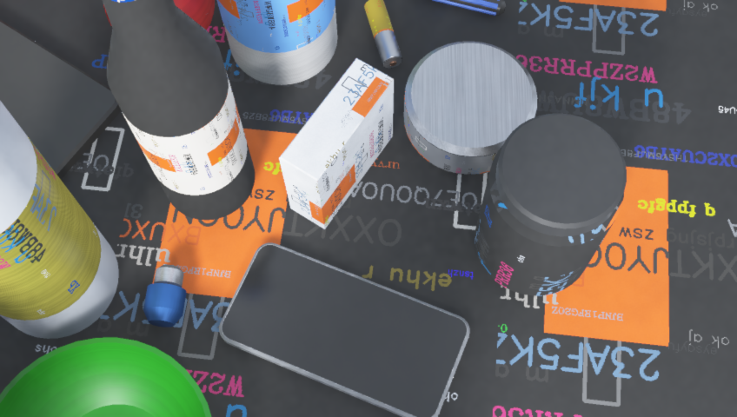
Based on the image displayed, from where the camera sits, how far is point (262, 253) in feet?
1.90

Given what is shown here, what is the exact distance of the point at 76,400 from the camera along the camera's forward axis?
0.54m

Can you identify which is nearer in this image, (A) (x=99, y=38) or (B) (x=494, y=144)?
(B) (x=494, y=144)

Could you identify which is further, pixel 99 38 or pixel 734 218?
pixel 99 38

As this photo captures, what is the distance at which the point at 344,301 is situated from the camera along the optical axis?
56.5cm

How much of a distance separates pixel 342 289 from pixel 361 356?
4.3 centimetres

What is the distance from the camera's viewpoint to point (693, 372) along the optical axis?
553 millimetres

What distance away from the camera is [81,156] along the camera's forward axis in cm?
61.6

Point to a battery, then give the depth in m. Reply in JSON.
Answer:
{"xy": [383, 33], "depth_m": 0.634}

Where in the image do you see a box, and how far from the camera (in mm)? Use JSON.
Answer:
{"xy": [339, 143], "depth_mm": 533}

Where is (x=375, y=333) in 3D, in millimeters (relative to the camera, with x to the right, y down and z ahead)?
(4, 75, 557)

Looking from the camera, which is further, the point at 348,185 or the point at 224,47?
the point at 224,47

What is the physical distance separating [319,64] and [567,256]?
0.23m

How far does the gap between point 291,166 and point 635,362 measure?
0.778 feet

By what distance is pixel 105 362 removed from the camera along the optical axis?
53.5 centimetres

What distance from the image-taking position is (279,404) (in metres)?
0.55

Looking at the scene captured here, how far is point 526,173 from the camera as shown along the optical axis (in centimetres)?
48.4

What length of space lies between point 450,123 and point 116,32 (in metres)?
0.23

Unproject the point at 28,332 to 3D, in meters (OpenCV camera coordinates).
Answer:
(-0.206, 0.075, 0.559)
